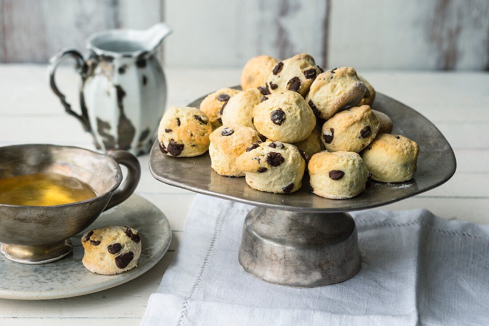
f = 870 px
From this vantage point, how far off is the pile of scones?
A: 32 cm B: 16 cm C: 66 cm D: 135 cm
-> C: 66 cm
Estimate the camera's range to the pewter cake stand.
A: 70 cm B: 105 cm
-> A: 70 cm
Give the depth of the ceramic pitcher relative to the camera.
A: 292 cm B: 54 cm C: 166 cm D: 95 cm
-> D: 95 cm
The mini scone seen at (x=273, y=167) — depth?
A: 64 cm B: 29 cm C: 43 cm
-> A: 64 cm
